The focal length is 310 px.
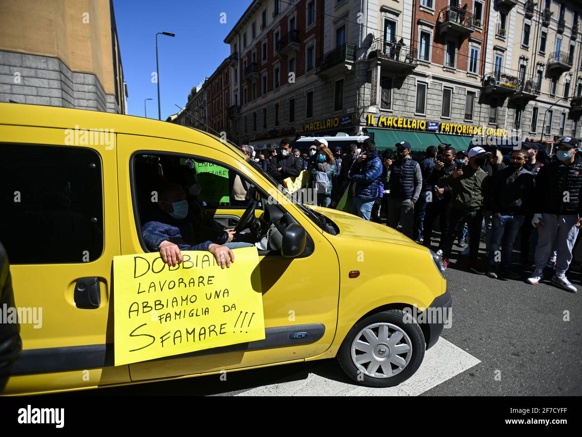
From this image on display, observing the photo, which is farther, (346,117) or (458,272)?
(346,117)

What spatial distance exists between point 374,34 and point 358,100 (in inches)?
155

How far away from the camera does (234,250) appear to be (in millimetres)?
2006

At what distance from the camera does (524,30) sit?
2649 centimetres

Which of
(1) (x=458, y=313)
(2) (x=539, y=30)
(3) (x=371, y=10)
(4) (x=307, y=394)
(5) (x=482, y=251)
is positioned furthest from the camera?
(2) (x=539, y=30)

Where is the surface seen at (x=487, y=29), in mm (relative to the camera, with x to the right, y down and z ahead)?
(15302, -14735, 23747)

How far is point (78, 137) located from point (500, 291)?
534cm

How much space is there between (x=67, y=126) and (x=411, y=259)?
7.94 ft

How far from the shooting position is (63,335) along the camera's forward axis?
69.4 inches

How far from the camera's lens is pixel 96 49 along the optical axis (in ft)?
37.8

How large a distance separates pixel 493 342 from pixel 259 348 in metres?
2.60

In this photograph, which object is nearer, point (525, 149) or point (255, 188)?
point (255, 188)

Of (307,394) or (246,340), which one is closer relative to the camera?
(246,340)

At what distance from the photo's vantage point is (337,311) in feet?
7.30

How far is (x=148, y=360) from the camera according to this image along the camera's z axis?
185cm

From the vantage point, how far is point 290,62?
26658 mm

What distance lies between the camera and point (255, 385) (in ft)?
8.22

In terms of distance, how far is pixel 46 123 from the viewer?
65.9 inches

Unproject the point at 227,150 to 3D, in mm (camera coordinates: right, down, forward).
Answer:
(-432, -466, 2084)

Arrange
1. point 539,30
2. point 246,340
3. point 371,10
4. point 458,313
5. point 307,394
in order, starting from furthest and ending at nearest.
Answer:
point 539,30 → point 371,10 → point 458,313 → point 307,394 → point 246,340

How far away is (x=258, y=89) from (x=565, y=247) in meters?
32.9

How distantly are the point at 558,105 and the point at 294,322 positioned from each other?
42.0 m
